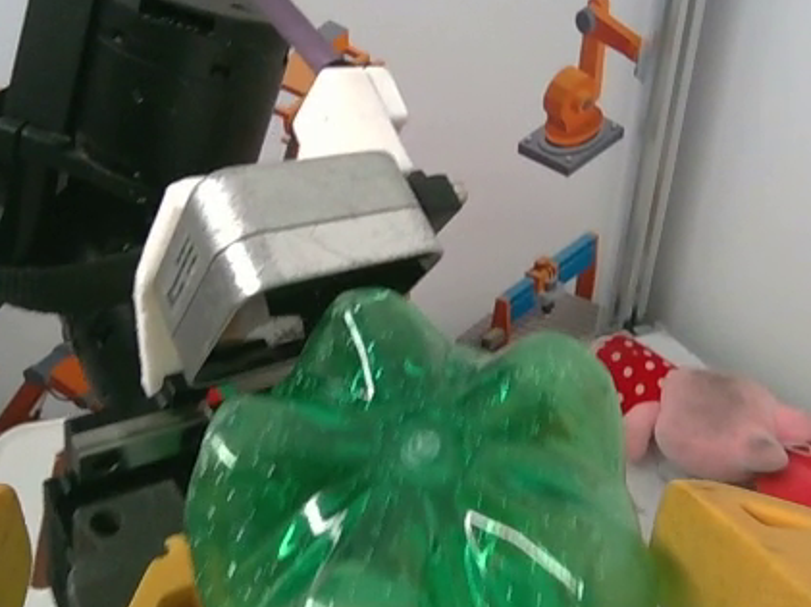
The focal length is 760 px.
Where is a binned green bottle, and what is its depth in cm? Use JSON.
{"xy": [417, 536], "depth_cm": 8.7}
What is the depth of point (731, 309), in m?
0.83
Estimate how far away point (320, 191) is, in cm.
13.1
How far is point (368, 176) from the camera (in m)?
0.14
